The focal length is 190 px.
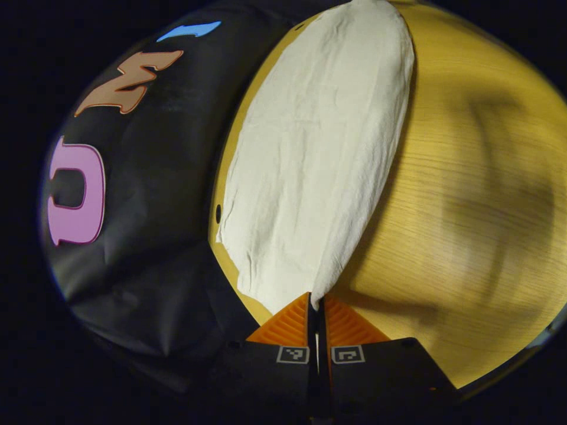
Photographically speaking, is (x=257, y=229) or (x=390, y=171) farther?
(x=257, y=229)

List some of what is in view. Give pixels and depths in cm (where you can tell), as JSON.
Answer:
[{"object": "wooden table", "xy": [473, 206], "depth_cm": 6.2}, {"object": "black booth cloth", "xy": [149, 206]}]

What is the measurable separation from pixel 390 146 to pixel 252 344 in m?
0.152

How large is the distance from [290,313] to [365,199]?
3.86 inches

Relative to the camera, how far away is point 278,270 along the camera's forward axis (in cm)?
20.7

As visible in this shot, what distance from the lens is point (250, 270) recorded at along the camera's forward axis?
10.13 inches

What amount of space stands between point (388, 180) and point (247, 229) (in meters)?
0.215

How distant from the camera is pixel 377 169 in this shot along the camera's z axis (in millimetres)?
108

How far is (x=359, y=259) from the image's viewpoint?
12.8cm

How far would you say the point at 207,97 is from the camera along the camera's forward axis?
0.463m

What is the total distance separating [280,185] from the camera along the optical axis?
8.54 inches

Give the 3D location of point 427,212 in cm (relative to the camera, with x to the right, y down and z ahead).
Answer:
(8.4, -0.1, 8.7)

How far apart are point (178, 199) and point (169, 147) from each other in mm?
178

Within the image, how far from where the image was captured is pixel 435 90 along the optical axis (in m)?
0.071

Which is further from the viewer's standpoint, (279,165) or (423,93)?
(279,165)

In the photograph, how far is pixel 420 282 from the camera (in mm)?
86

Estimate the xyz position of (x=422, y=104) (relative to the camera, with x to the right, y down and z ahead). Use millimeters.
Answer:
(90, -88, 83)
